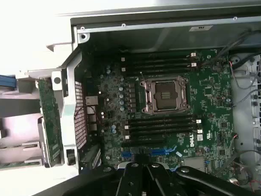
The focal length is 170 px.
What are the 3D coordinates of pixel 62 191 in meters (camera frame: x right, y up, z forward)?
(-0.032, -0.044, 0.077)

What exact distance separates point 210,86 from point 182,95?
0.220 ft

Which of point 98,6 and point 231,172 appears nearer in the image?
point 98,6

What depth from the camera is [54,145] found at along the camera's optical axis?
307 mm

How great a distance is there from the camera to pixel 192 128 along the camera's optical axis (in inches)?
14.07

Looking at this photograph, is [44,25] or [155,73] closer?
[44,25]

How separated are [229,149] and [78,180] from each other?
1.228ft

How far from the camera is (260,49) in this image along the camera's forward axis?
1.240 ft

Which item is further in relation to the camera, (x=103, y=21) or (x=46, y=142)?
(x=46, y=142)

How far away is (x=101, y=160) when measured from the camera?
34.1 cm

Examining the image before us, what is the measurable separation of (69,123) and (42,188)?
0.26 meters

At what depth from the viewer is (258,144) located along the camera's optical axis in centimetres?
36.8

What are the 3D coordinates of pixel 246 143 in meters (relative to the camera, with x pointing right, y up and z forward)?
(0.260, -0.103, 0.376)

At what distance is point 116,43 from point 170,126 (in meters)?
0.20

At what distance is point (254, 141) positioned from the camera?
0.38 meters

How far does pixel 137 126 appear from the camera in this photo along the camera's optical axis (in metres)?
0.36

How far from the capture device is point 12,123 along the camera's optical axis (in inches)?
13.93

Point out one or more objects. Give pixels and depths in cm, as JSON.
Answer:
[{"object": "processor socket", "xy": [164, 95], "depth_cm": 35.7}]
